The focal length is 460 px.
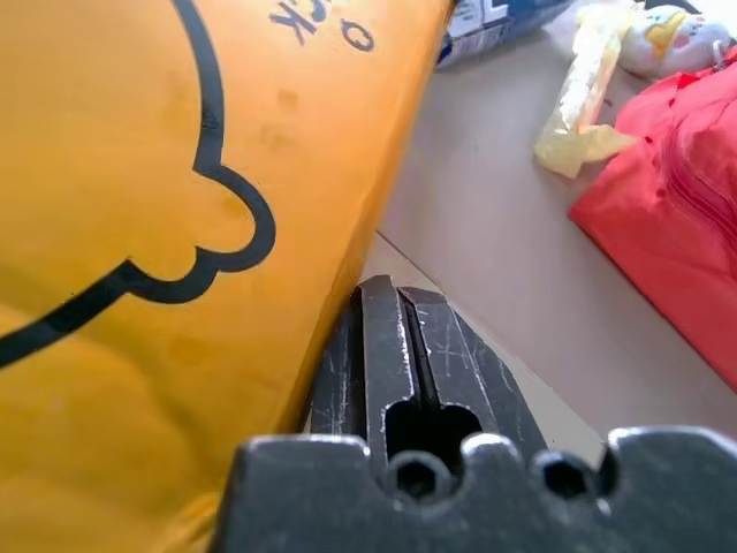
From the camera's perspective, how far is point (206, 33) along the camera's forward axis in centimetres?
8.5

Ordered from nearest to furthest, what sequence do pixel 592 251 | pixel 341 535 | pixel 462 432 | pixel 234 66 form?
pixel 341 535
pixel 462 432
pixel 234 66
pixel 592 251

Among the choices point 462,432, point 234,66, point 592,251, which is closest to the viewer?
point 462,432

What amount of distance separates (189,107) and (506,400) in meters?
0.073

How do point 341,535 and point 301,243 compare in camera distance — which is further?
point 301,243

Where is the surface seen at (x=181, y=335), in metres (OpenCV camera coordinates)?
(-0.029, 0.009, 0.072)

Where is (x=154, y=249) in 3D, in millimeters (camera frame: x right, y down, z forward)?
(-34, -4, 74)

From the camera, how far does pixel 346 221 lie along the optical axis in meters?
0.089

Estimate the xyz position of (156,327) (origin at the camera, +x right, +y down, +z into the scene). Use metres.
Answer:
(-0.032, 0.008, 0.071)

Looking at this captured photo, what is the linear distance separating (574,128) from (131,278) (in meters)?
0.202

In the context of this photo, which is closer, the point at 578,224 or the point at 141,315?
the point at 141,315

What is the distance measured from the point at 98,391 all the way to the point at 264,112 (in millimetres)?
57

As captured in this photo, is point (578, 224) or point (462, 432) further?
point (578, 224)

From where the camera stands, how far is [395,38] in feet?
0.355

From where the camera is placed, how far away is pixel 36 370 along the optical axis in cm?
6.6

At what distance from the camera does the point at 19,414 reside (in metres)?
0.066

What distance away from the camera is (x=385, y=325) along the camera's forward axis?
7.3 centimetres

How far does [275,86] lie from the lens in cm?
9.0

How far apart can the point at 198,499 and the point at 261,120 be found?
67mm

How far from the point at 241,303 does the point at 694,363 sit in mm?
203

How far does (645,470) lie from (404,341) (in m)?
0.034

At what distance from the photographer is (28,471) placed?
6.6cm

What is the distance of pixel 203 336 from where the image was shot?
0.073 metres
